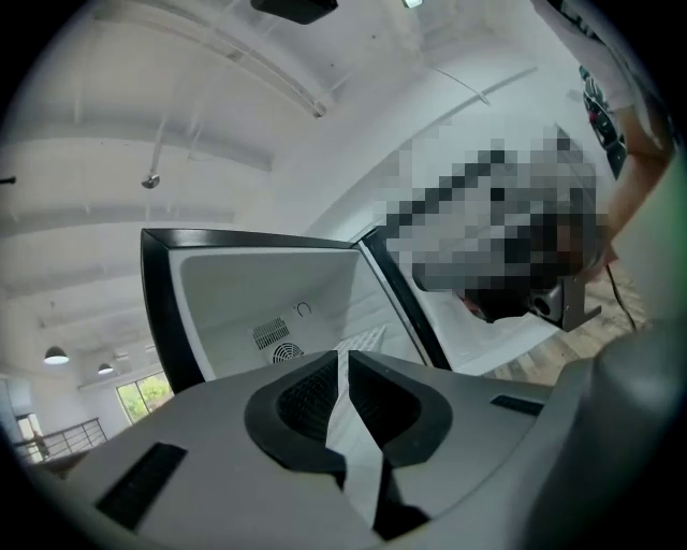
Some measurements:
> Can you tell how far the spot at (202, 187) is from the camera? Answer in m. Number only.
2.35
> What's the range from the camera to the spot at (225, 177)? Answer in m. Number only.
2.54
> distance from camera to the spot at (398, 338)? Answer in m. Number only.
0.44
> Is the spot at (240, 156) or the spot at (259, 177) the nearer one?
spot at (240, 156)
